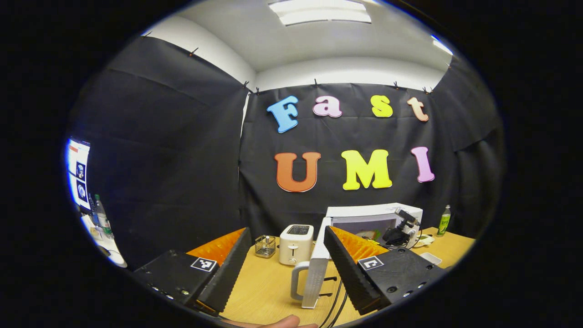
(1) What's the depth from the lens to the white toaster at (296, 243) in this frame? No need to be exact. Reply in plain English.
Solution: Along the camera's viewing axis, the white toaster at (296, 243) is 44 centimeters out.
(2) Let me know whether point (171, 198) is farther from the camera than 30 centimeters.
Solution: Yes
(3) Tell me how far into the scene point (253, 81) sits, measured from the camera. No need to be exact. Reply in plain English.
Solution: From the viewpoint of this photo, point (253, 81) is 189 centimeters away.
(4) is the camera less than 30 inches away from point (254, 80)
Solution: No
